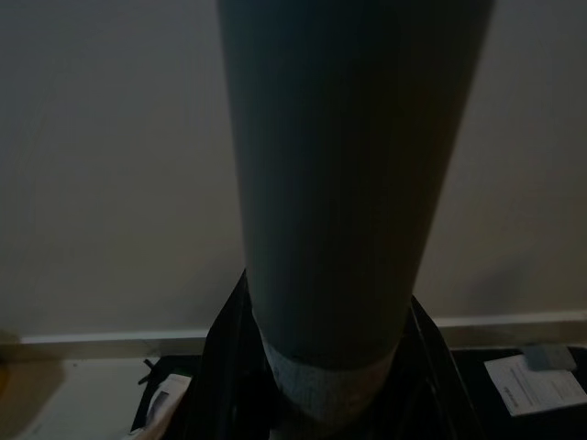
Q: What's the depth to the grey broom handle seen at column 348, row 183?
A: About 5.0 cm from the camera.
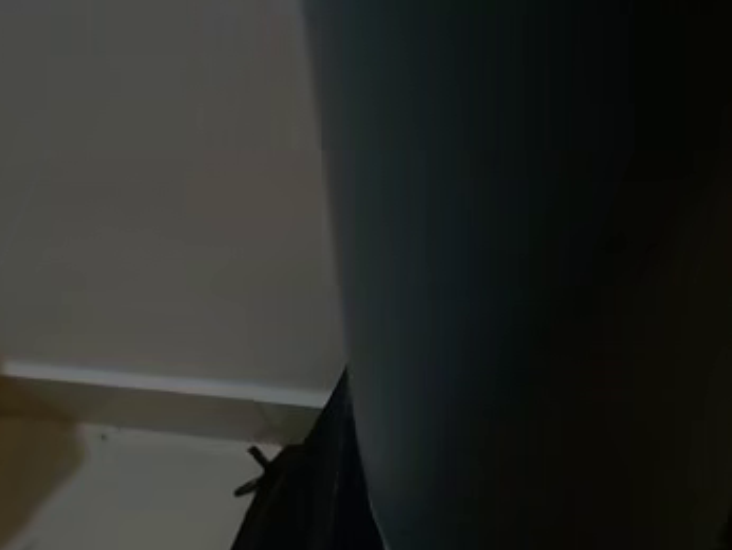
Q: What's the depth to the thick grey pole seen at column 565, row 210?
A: About 4.4 cm from the camera.
